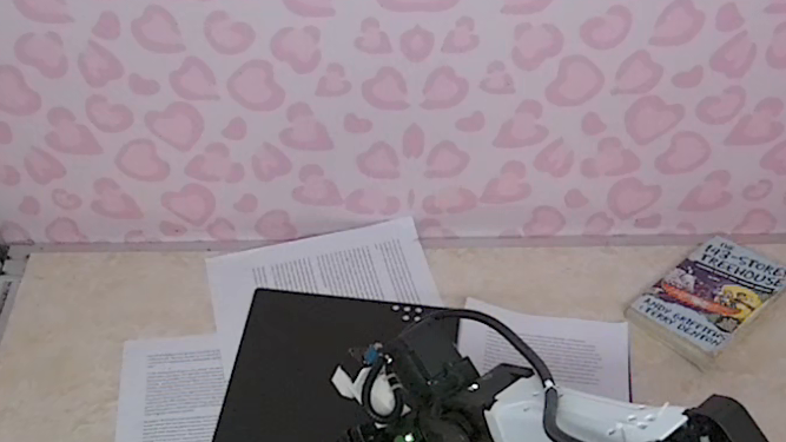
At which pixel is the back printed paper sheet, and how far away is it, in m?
(387, 258), 1.221 m
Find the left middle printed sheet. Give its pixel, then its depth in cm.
(197, 368), 110.1 cm
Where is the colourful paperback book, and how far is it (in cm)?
(704, 302), 113.9 cm
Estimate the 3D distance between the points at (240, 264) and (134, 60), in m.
0.31
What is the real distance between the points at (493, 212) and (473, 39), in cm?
27.0
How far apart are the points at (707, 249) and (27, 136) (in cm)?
91.2
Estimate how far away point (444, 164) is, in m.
1.17
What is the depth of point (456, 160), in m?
1.17
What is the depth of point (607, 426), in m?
0.64
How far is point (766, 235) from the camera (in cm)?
126.8
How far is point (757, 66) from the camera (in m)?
1.06
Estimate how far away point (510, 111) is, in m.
1.11
